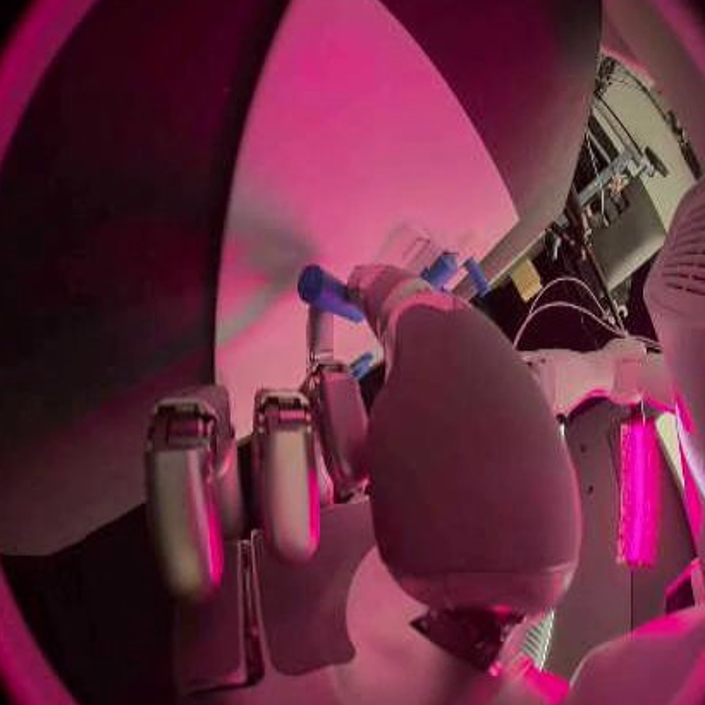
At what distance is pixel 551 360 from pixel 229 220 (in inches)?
20.14

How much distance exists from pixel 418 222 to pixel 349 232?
6.1cm

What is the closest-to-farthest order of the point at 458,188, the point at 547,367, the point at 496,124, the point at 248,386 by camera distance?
the point at 496,124 → the point at 458,188 → the point at 248,386 → the point at 547,367

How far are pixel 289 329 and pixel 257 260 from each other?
0.07 metres

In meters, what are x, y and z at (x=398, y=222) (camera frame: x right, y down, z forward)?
(0.029, -0.069, 0.144)

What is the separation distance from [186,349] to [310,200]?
0.322 feet

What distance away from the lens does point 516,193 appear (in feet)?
0.69

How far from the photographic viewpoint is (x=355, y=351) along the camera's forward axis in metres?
0.34

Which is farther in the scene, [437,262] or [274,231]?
[437,262]

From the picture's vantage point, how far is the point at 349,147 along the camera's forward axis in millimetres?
81

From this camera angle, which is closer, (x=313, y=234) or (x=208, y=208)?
(x=208, y=208)

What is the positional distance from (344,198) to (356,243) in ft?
0.12

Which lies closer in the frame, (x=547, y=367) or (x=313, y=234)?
(x=313, y=234)

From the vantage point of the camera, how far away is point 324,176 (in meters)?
0.09

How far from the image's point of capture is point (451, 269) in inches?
6.81

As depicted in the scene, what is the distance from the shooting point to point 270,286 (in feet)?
0.41

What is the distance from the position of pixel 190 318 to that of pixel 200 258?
0.03 metres

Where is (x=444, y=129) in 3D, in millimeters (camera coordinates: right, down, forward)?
(46, -94, 94)

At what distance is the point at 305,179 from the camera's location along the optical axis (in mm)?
83

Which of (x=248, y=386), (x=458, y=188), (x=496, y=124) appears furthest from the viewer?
(x=248, y=386)

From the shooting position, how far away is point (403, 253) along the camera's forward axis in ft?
0.51

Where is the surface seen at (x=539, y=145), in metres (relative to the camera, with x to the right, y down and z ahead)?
(0.177, -0.167, 0.147)

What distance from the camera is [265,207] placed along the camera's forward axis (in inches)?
3.27
